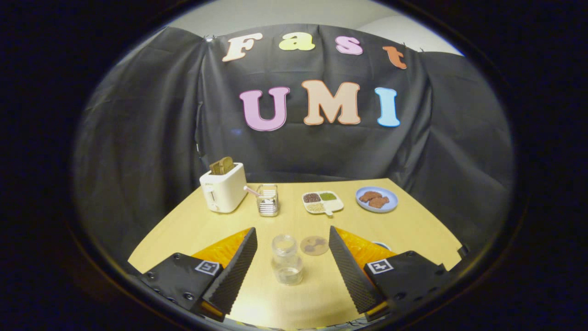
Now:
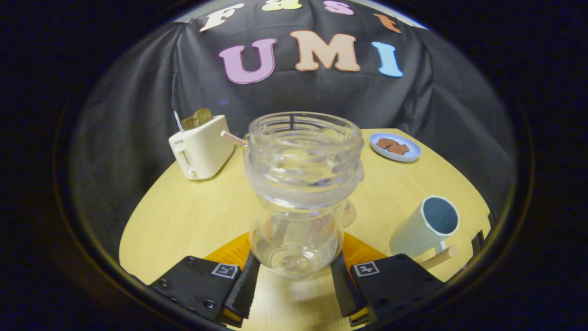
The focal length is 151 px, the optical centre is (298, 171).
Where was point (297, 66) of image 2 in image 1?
[305, 120]
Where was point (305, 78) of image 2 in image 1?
[311, 131]
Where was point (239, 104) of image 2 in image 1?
[254, 148]
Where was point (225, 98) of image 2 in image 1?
[243, 141]
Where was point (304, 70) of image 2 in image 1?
[311, 124]
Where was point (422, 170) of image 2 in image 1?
[395, 219]
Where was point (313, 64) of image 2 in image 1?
[318, 119]
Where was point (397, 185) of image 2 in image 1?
[365, 232]
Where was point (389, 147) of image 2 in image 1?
[371, 200]
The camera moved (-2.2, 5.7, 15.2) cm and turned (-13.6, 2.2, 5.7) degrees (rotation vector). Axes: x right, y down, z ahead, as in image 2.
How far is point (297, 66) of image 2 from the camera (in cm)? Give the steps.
Same point in image 1: (305, 120)
Lens distortion: too large to triangulate
Depth by eye ≈ 53.1 cm
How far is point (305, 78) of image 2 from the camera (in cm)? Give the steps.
Same point in image 1: (311, 131)
Lens distortion: too large to triangulate
Depth by eye ≈ 57.1 cm
